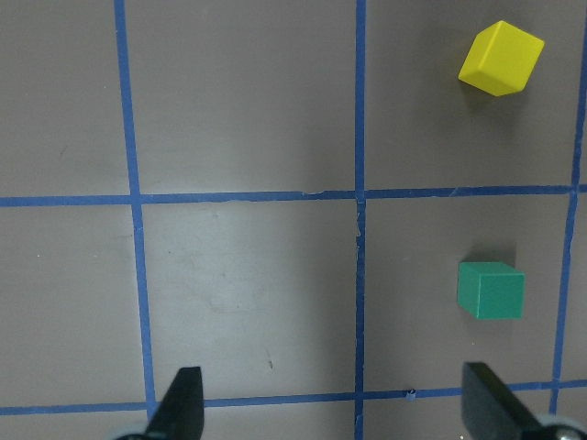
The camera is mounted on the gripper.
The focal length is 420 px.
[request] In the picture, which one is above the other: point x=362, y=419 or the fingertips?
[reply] The fingertips appear above point x=362, y=419 in the picture.
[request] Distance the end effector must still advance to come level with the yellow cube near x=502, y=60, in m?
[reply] Looks like 0.260 m.
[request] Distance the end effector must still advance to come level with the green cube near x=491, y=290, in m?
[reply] Looks like 0.273 m.
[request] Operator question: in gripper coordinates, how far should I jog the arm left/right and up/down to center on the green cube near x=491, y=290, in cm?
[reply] Go 18.9 cm to the right and 4.3 cm down.
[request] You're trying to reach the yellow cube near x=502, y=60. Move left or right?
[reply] Right.
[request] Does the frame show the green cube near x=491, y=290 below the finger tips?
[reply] No.
